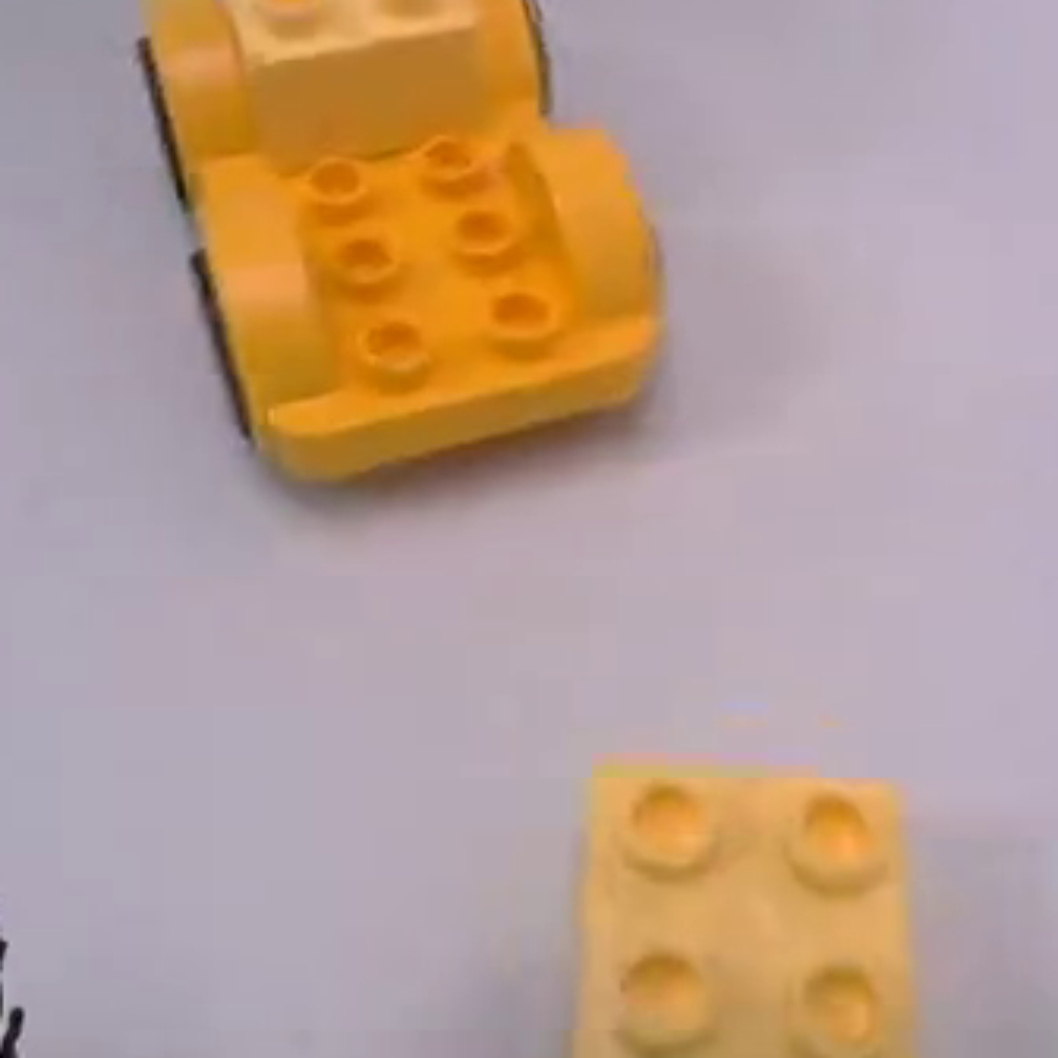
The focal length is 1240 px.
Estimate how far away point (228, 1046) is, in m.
0.13
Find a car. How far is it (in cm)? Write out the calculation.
Position in the image: (458, 303)
Endpoints: (192, 226), (564, 129)
Size in pixels = sqrt((564 - 192)^2 + (226 - 129)^2) = 384 px
Actual size: about 5.2 cm
Distance = focal length * actual size / size in pixels = 1240 * 5.2 / 384 = 16.8 cm
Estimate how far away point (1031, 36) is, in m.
0.24
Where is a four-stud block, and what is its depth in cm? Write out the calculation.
Position in the image: (747, 1043)
Endpoints: (577, 998), (914, 998)
Size in pixels = 914 - 577 = 337 px
Actual size: about 3.1 cm
Distance = focal length * actual size / size in pixels = 1240 * 3.1 / 337 = 11.4 cm
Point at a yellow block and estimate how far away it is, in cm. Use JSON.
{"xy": [344, 26], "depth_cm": 17.0}
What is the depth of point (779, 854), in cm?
11.9
